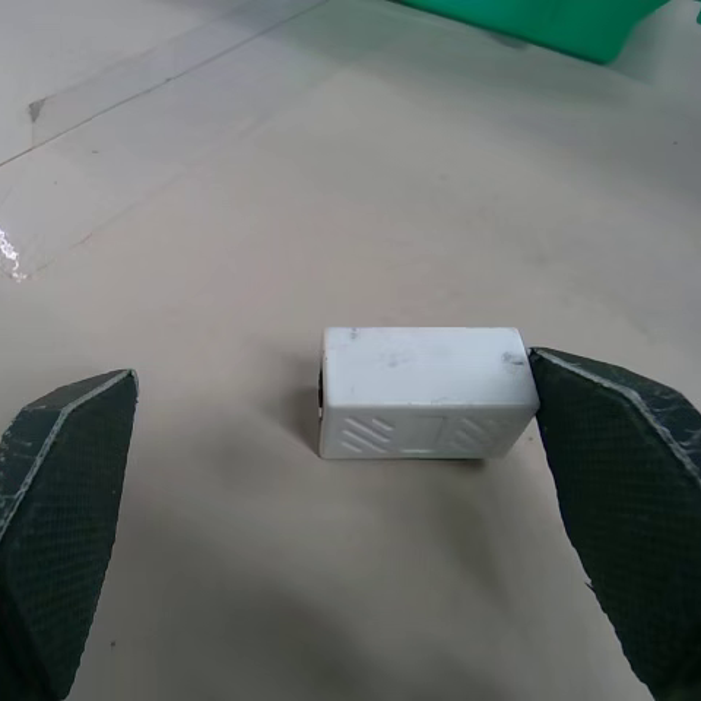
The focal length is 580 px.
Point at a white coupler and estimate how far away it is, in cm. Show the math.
Position in the image: (427, 393)
Edge pixels: (322, 393), (536, 393)
Span in the image = 536 − 322 = 214 px
Actual span ≈ 3.5 cm
Depth = focal length × actual span / span in the image = 580 × 3.5 / 214 = 9.5 cm
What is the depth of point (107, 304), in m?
0.131
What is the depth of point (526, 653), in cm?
8.6
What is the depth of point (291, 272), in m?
0.139
